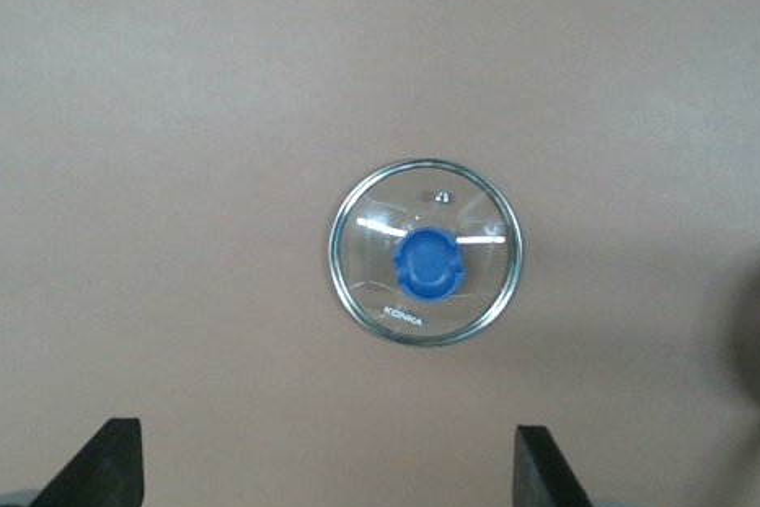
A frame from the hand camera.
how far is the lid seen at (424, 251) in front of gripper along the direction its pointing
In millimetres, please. 354 millimetres
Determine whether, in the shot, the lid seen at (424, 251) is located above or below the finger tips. Above
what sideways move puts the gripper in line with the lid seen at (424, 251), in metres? Right: 0.055 metres
